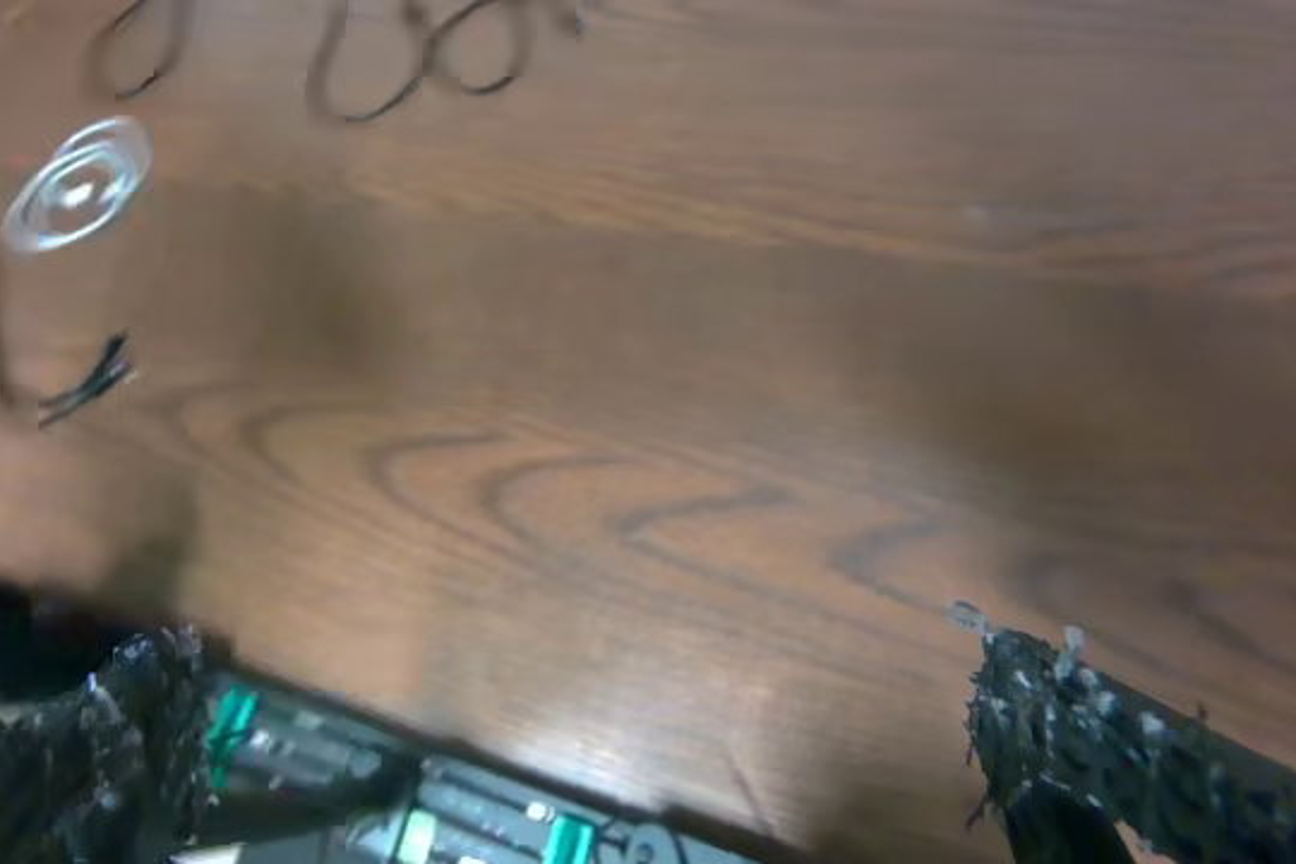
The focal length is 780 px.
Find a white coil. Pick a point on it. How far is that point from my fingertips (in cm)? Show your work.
Where the fingertips would meet: at (566, 713), depth ≈ 9.5 cm
White coil: at (87, 181), depth ≈ 77.6 cm
Ahead = object depth - fingertip depth = 77.6 - 9.5 = 68.1 cm
Right of the fingertips ≈ -48.3 cm
Down from the fingertips ≈ -28.3 cm
Straight-line distance = sqrt(ahead^2 + right^2 + down^2) = sqrt(68.1^2 + (-48.3)^2 + (-28.3)^2) = 88.2 cm
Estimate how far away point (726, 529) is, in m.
0.488
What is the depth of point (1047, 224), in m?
0.511
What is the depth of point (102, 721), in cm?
7.9
